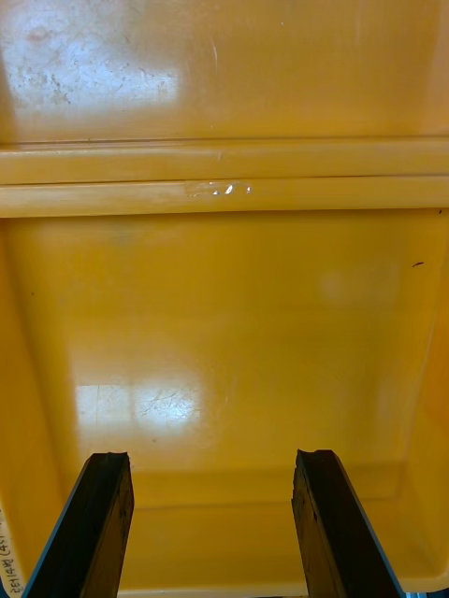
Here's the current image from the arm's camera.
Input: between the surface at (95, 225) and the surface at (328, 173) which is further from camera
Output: surface at (95, 225)
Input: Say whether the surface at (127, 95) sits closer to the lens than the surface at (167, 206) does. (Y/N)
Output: N
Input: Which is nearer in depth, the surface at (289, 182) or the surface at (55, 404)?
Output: surface at (289, 182)
